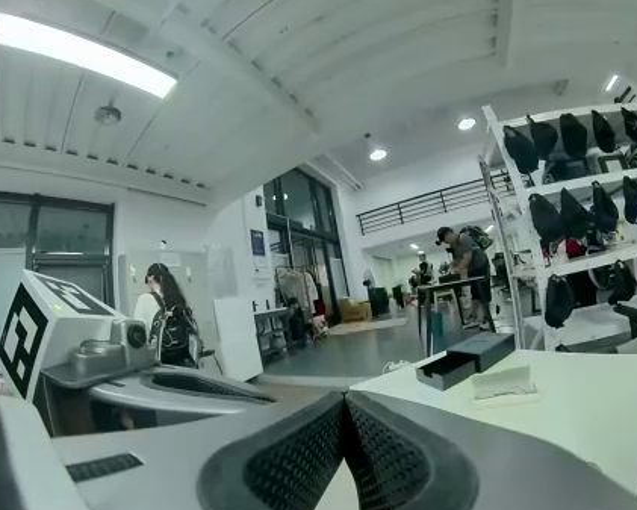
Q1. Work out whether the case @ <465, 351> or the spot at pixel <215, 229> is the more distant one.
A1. the spot at pixel <215, 229>

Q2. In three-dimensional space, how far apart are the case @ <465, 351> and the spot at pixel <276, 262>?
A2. about 421 centimetres

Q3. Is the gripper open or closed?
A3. Closed, or nearly so.

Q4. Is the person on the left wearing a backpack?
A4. Yes, a dark one.

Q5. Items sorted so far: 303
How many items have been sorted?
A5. 303 items.

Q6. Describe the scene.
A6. A gripper is at the bottom of a wide-angle view of a bright white workshop, with an open dark box on a pale table to the right. A person with long dark hair and a backpack is on the left, and a person in a cap stands at a table farther back. Shelves holding rows of dark items are on the right.

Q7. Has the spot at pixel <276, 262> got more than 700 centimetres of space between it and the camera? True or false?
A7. false

